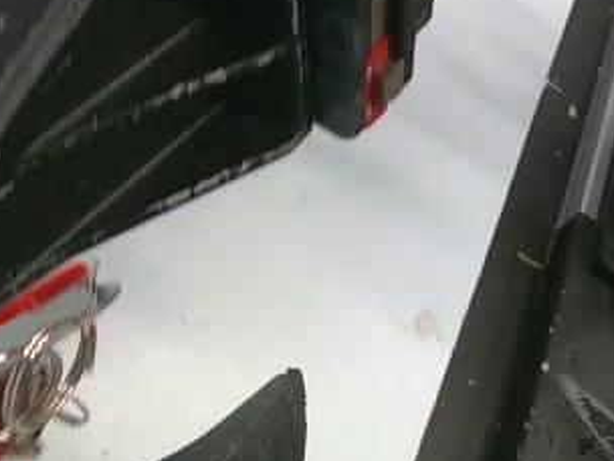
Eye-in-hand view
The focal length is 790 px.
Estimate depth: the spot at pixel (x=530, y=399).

Somewhere near 32.6 centimetres.

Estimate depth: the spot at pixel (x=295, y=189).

Somewhere near 33.4 centimetres.

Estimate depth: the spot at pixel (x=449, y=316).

Somewhere near 33.2 centimetres.

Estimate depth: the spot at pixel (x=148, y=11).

Somewhere near 13.4 centimetres.

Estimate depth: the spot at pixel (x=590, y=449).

Somewhere near 9.8 centimetres.

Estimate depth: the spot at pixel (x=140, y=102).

Somewhere near 14.1 centimetres.

